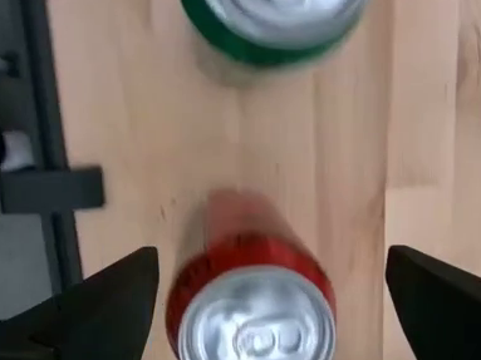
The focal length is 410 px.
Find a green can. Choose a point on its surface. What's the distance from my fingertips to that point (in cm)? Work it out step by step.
Where the fingertips would meet: at (278, 260), depth ≈ 10.9 cm
Green can: at (274, 11), depth ≈ 11.7 cm
Ahead = object depth - fingertip depth = 11.7 - 10.9 = 0.8 cm
Right of the fingertips ≈ 0.0 cm
Down from the fingertips ≈ -7.0 cm
Straight-line distance = √(ahead² + right² + down²) = √(0.8² + 0.0² + (-7.0)²) = 7.0 cm
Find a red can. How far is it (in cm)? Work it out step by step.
Location: (249, 320)
Edges: (177, 273), (334, 337)
Size in pixels = √((334 - 177)² + (337 - 273)²) = 170 px
True size ≈ 5.9 cm
Distance = focal length · true size / size in pixels = 410 · 5.9 / 170 = 14.2 cm
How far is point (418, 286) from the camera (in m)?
0.090
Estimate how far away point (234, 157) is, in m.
0.245
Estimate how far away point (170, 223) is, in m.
0.248
